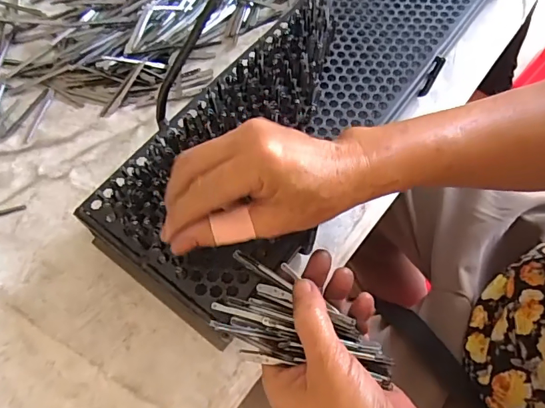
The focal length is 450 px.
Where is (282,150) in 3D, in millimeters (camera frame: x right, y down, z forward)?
(6, -31, 255)

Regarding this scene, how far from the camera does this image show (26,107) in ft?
1.491

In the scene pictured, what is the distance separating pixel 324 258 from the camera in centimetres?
30.4

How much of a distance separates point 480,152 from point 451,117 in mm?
31

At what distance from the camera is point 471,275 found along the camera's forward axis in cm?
41.6

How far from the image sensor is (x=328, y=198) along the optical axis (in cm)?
27.3

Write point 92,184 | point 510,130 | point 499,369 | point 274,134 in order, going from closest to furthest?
point 274,134 → point 510,130 → point 499,369 → point 92,184

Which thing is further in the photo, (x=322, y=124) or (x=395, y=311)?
(x=395, y=311)

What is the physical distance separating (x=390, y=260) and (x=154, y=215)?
1.246ft

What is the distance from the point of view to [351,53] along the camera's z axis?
0.410 m

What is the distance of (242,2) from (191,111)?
207 mm

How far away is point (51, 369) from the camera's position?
348mm

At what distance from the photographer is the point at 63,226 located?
0.402 m

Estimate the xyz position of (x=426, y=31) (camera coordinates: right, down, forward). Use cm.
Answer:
(14.8, -16.6, 42.0)

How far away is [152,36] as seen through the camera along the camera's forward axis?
0.478m

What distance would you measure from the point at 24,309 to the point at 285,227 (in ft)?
0.754

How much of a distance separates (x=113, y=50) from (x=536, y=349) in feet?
1.515

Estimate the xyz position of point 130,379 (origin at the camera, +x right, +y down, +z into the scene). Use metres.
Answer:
(-0.104, 0.128, 0.347)

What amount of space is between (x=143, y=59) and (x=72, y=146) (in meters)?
0.115

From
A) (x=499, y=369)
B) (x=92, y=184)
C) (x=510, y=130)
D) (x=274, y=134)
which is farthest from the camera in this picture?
(x=92, y=184)

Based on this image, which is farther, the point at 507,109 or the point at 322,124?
the point at 322,124

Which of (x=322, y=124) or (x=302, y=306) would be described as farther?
(x=322, y=124)

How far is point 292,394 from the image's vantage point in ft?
0.884
